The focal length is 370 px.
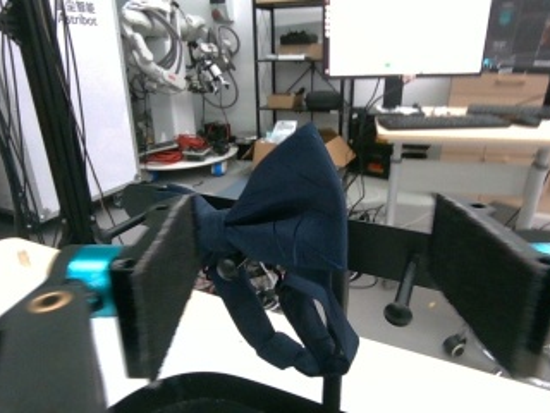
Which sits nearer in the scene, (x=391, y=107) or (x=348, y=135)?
(x=391, y=107)

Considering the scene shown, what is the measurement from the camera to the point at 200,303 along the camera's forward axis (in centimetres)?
42.2

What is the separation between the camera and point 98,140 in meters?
2.056

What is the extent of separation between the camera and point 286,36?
9.598ft

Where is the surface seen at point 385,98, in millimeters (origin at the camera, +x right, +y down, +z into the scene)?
(476, -461, 1602)

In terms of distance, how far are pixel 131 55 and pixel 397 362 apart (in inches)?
103.80

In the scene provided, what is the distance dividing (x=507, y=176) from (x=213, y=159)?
6.512ft

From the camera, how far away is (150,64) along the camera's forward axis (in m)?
2.540

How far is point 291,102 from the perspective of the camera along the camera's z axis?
2950mm

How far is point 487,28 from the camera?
136.0 centimetres

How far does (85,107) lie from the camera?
1945 millimetres

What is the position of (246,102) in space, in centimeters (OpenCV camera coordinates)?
(-25.4, -93.2, 335.1)

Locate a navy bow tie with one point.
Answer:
(289,214)

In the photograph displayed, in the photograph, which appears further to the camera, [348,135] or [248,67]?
[248,67]

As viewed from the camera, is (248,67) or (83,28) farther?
(248,67)

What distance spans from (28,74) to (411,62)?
1328mm

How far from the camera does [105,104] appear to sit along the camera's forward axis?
2064mm

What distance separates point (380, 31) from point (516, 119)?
0.583 metres
